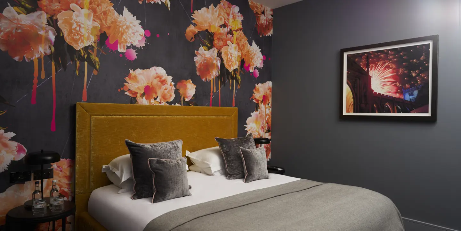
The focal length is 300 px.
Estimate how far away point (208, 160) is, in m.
2.99
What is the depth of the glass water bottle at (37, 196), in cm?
219.9
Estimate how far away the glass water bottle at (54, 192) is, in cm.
212.1
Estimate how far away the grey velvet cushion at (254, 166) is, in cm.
282.2
